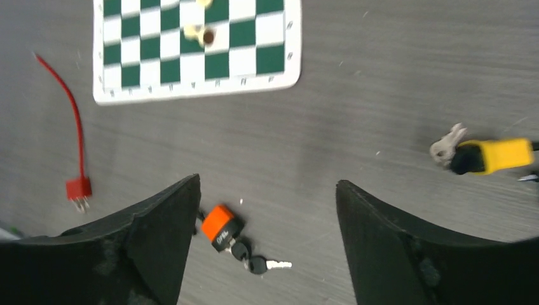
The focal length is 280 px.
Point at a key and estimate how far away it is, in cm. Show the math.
Pixel: (259, 265)
Edge pixels: (245, 264), (291, 264)
Span in pixels = 291 − 245 = 46 px
Real span ≈ 5.8 cm
Distance from the camera = focal length × real span / span in pixels = 280 × 5.8 / 46 = 35.3 cm
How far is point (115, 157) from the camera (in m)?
0.421
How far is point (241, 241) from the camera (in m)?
0.347
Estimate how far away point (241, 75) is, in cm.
34.9
